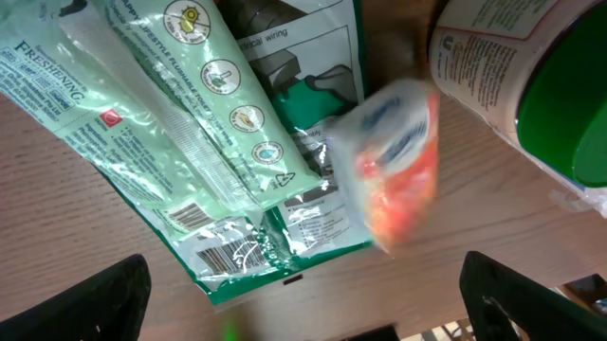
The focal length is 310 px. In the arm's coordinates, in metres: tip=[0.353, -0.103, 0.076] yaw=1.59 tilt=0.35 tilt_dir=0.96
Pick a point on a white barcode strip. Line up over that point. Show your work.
White barcode strip: at (237, 256)
Where the gripper would land: (267, 178)
Gap right in the picture ≈ -0.020 m
Gap up in the picture ≈ -0.079 m
Picture right, in the arm's axes = (cos(yaw), sin(yaw)) = (cos(1.59), sin(1.59)) = (-0.019, 1.000)
Picture up, in the arm's axes = (-sin(yaw), cos(yaw)) = (-1.000, -0.019)
Move = gap right · picture right + gap up · picture up = -0.020 · (-0.019, 1.000) + (-0.079) · (-1.000, -0.019) = (0.079, -0.018) m
Goal = tip + move = (0.353, -0.103) + (0.079, -0.018) = (0.432, -0.121) m
Length of the move = √(0.079² + (-0.018)²) = 0.081 m
Lined up already (within 0.02 m)? 0.081 ≥ 0.02, so no
